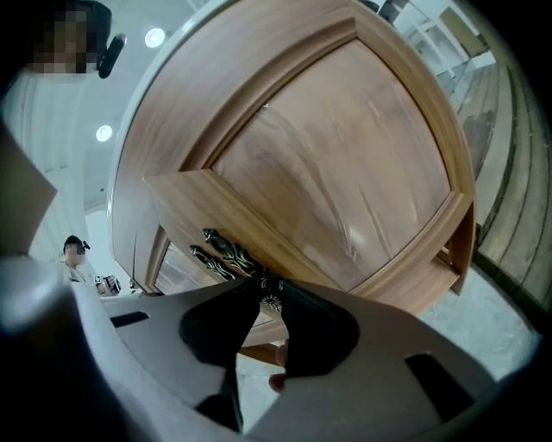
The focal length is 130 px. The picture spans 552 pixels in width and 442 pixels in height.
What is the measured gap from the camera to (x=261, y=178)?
114mm

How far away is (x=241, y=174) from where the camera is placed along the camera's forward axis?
0.377ft
